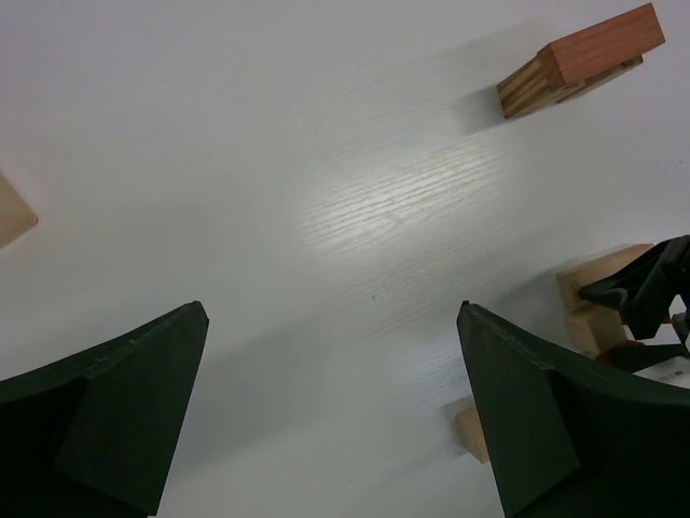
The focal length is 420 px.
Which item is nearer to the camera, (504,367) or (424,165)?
(504,367)

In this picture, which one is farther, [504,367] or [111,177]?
[111,177]

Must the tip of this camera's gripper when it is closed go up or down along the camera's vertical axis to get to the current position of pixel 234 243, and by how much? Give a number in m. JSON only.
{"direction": "up", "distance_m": 0.030}

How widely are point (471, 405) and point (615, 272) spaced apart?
0.17 metres

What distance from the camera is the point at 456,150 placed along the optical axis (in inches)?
13.43

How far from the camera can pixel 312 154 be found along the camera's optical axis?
12.55 inches

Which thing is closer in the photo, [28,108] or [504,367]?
[504,367]

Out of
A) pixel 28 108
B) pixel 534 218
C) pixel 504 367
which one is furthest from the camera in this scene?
pixel 534 218

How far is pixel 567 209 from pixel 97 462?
1.226 ft

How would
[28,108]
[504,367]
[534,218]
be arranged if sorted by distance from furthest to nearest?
[534,218]
[28,108]
[504,367]

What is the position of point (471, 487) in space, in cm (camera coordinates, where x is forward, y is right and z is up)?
(34.2, 10.0, -18.6)

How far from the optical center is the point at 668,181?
1.249ft

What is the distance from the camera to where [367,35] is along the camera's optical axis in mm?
328

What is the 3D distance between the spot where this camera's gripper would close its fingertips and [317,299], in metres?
0.17

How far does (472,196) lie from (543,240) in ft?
0.24

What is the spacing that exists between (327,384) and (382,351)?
49 mm

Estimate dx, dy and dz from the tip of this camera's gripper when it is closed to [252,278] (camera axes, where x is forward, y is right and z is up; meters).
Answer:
(0.161, -0.064, 0.004)

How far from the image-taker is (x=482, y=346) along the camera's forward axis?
0.12 meters

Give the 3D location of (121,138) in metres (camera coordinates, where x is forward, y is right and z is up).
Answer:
(0.293, -0.159, 0.084)

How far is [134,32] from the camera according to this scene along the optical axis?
295mm

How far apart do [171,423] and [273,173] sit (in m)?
0.22

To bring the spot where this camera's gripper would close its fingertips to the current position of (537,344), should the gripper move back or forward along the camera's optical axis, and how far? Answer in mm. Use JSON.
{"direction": "back", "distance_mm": 50}

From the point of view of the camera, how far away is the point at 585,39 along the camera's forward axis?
11.09 inches

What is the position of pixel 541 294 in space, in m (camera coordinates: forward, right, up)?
(0.355, 0.163, -0.029)

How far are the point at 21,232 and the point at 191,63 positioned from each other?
6.47 inches

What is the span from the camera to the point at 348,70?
325 millimetres

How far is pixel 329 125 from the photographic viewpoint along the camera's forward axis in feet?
1.05
